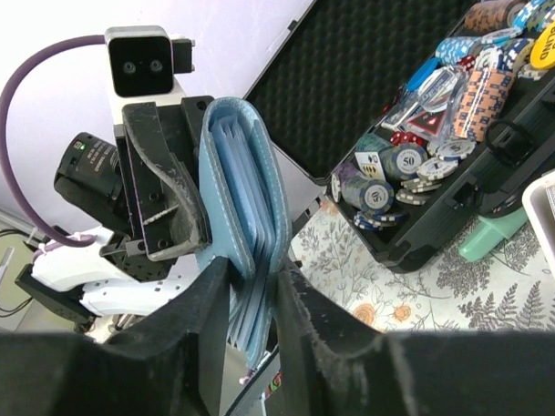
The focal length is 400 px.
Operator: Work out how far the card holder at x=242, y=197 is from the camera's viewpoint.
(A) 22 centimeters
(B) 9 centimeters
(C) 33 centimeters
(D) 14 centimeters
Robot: (D)
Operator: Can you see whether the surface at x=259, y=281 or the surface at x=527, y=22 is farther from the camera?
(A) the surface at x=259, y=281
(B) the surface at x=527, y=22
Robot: (B)
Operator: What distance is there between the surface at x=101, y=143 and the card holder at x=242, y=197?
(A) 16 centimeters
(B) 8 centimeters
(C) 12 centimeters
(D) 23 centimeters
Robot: (D)
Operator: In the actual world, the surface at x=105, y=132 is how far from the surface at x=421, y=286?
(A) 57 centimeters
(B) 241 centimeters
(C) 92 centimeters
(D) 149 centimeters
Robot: (A)
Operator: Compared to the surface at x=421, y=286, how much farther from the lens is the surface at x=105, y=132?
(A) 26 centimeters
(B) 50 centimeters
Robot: (A)
